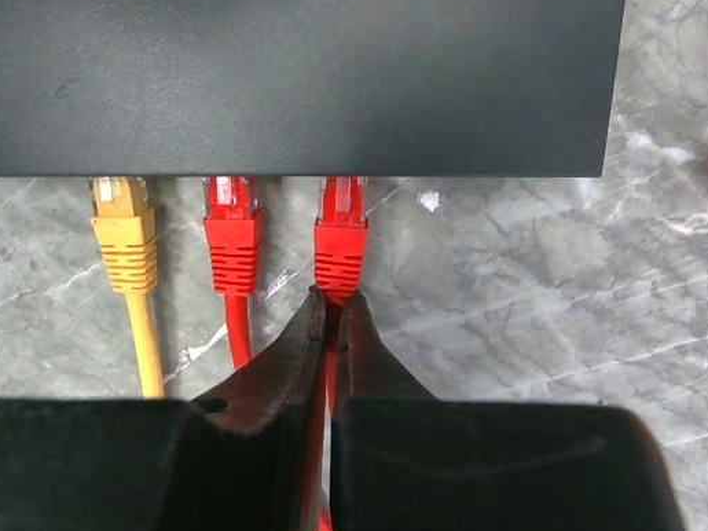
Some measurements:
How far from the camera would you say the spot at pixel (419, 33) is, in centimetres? 10.8cm
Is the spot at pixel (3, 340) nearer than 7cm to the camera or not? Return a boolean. False
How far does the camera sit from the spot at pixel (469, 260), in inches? 6.0in
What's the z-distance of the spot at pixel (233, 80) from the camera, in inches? 4.4in
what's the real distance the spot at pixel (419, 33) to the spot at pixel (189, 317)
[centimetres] 10.4cm
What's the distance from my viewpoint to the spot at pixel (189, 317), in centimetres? 16.2cm
